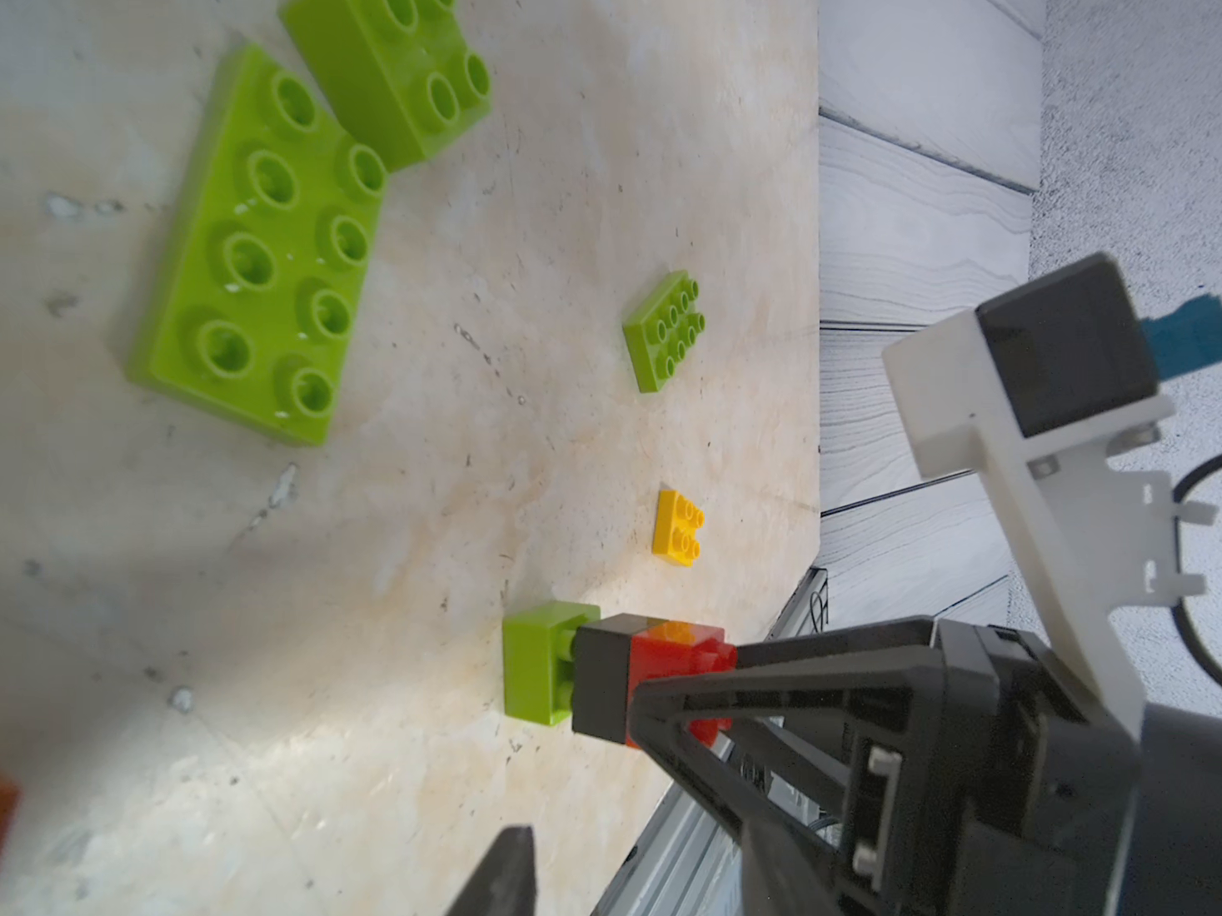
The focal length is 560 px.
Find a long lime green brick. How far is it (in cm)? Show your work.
Pixel: (244, 338)
Opposite edges: (222, 415), (316, 102)
Apparent span = sqrt((316 - 222)^2 + (415 - 102)^2) = 327 px
Real span: about 6.1 cm
Depth = focal length * real span / apparent span = 560 * 6.1 / 327 = 10.4 cm
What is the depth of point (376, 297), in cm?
13.6
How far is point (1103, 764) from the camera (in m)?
0.090
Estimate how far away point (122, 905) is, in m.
0.096
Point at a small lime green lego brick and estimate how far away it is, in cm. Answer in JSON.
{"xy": [666, 324], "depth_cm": 25.7}
